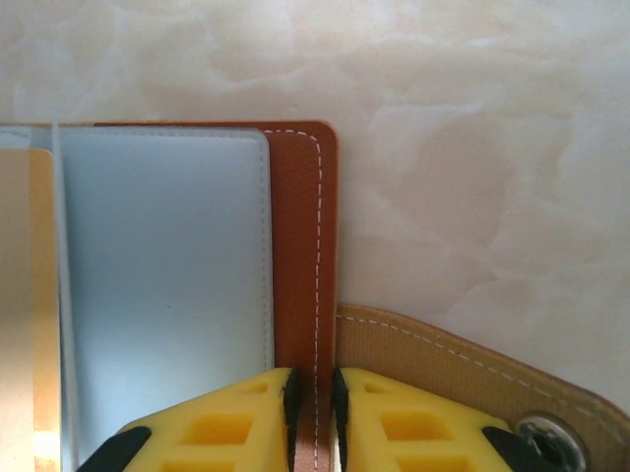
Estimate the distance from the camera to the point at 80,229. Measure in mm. 90 mm.
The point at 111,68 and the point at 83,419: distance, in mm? 90 mm.
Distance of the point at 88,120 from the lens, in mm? 101 mm.
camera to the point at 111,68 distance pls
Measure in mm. 97 mm.
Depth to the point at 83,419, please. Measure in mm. 99 mm.
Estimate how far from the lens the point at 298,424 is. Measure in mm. 90 mm.
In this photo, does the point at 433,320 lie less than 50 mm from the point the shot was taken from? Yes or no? No.
